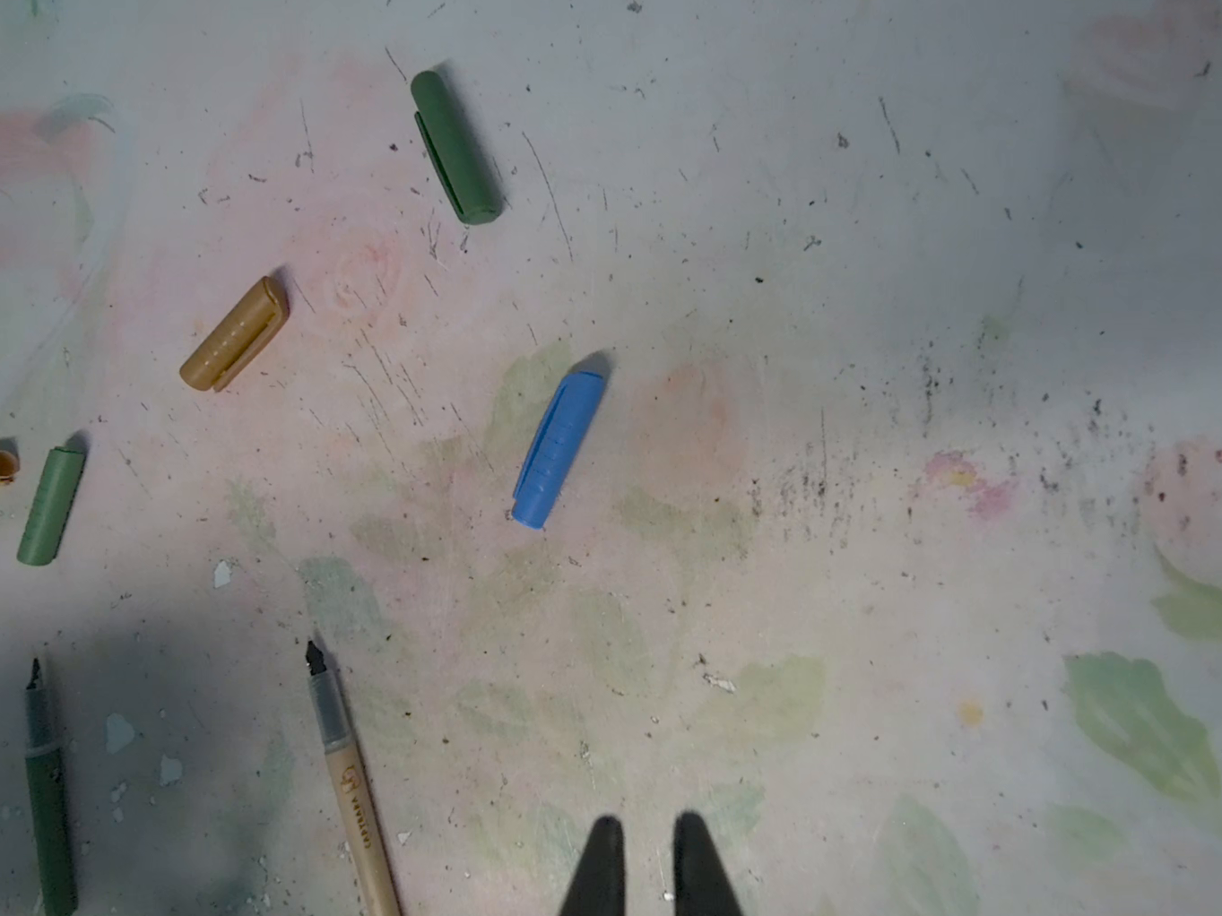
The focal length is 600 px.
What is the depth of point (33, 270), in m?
0.302
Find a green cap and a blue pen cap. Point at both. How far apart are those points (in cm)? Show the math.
Green cap: pixel (455, 156), depth ≈ 22.9 cm
Blue pen cap: pixel (575, 402), depth ≈ 22.0 cm
Offset across the image ≈ 10.0 cm
Depth offset = 22.9 − 22.0 = 0.9 cm
Total distance = √(offset across the image² + depth offset²) = √(10.0² + 0.9²) = 10.0 cm
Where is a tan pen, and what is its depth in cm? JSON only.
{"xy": [348, 773], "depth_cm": 25.1}
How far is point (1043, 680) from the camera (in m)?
0.193
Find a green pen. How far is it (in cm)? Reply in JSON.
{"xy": [43, 728], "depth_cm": 30.1}
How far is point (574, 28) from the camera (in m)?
0.226
